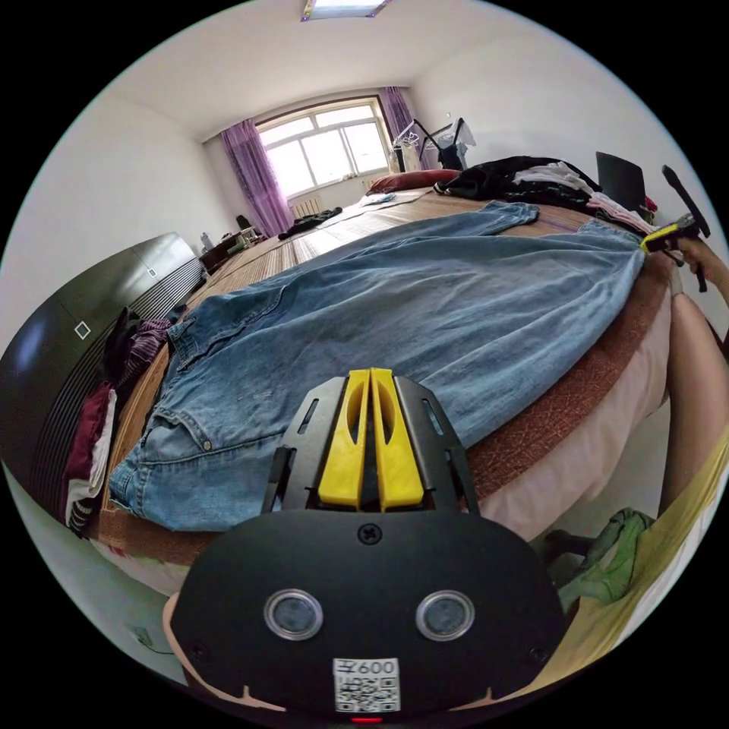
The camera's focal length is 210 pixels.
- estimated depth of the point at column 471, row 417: 0.146 m
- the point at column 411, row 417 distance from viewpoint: 0.092 m
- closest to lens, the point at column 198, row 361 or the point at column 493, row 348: The point at column 493, row 348
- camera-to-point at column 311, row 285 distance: 0.335 m
